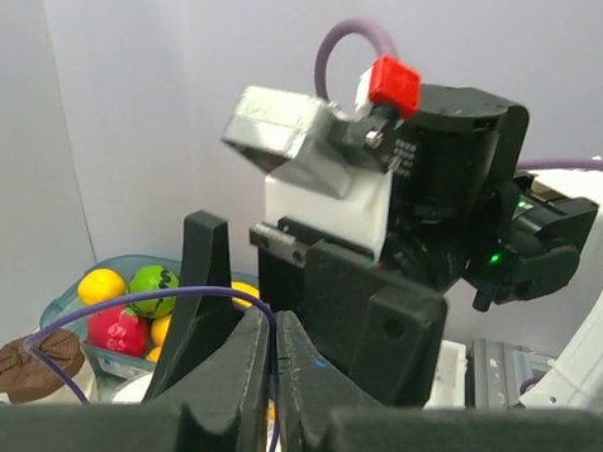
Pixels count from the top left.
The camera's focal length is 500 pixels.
Distance, the surface at <240, 232> to the surface at <388, 124>, in cm? Tell me briefly.
=> Estimated: 69.6 cm.
Distance, the surface at <437, 113> to the surface at <133, 87>, in cm? Tell me briefly.
=> Estimated: 67.7 cm.
Distance, the surface at <418, 366> to the surface at <418, 247>, in cm? Tell me briefly.
=> Estimated: 9.1 cm.
30 cm — is the surface at <508, 47> closer than that to the camera? (Y/N)
=> N
How far is the surface at <418, 247> from me, looking through this camera, in cm? Tell me briefly.
=> Roughly 25.4 cm.
Along the camera's viewing axis, how much farther is the surface at <240, 232> than the surface at <437, 113>, in cm? Tell me briefly.
=> 63.9 cm behind.
Tell which is farther away: the surface at <133, 87> or the surface at <388, 124>. Tell me briefly.
=> The surface at <133, 87>, I'd say.
